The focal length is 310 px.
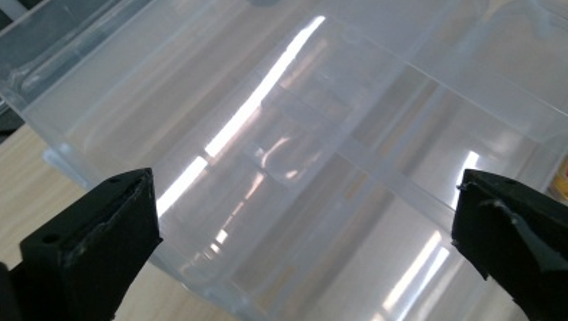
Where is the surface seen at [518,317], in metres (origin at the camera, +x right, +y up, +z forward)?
(0.194, -0.130, 0.258)

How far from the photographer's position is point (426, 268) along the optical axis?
27.2 cm

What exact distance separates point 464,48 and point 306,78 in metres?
0.179

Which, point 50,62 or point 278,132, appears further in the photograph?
point 50,62

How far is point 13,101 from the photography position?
13.21 inches

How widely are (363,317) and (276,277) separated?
80mm

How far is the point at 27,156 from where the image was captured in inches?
12.32

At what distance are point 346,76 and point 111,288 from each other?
12.29 inches

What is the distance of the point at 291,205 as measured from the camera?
29.2cm

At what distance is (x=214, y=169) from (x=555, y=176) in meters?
0.303

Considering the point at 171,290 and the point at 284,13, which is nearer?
the point at 171,290

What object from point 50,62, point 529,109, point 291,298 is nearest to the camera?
point 291,298

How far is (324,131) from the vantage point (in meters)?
0.317

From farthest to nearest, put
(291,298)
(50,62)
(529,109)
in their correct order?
1. (50,62)
2. (529,109)
3. (291,298)

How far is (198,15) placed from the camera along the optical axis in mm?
370

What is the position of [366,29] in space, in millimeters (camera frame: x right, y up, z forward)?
(94, 150, 359)

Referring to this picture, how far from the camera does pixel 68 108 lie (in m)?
0.332

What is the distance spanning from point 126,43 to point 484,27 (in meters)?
0.410

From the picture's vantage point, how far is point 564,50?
344mm

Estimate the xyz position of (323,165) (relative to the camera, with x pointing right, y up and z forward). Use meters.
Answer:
(0.038, -0.005, 0.305)

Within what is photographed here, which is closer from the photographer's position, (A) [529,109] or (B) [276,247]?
(B) [276,247]

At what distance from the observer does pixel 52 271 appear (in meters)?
0.056

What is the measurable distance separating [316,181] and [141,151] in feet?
0.586
